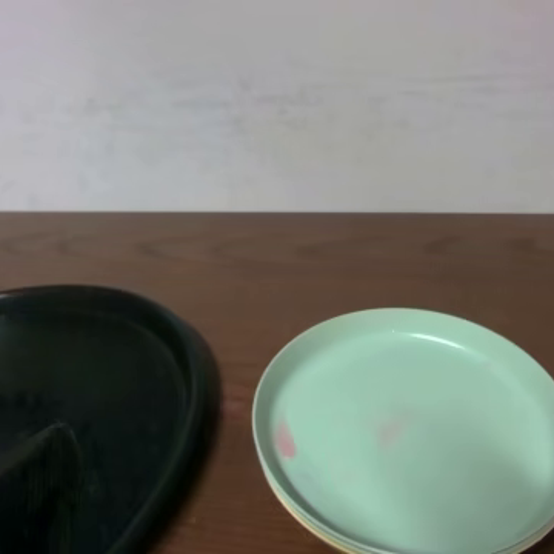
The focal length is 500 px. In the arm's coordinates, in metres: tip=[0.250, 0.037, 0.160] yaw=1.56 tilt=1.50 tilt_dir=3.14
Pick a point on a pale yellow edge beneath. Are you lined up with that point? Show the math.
Pale yellow edge beneath: pixel (316, 528)
Where the gripper would land if it went straight down: below the image
Offset right in the image ≈ -0.011 m
Offset up in the image ≈ 0.088 m
Image right, in the arm's axes = (cos(yaw), sin(yaw)) = (cos(1.56), sin(1.56)) = (0.011, 1.000)
Image up, in the arm's axes = (-sin(yaw), cos(yaw)) = (-1.000, 0.011)
Move = offset right × image right + offset up × image up = -0.011 × (0.011, 1.000) + 0.088 × (-1.000, 0.011) = (-0.088, -0.010) m
New position = tip + move = (0.250, 0.037) + (-0.088, -0.010) = (0.162, 0.027) m
Distance to move = √((-0.088)² + (-0.010)²) = 0.089 m
Lined up (within 0.02 m)? 0.089 ≥ 0.02, so no
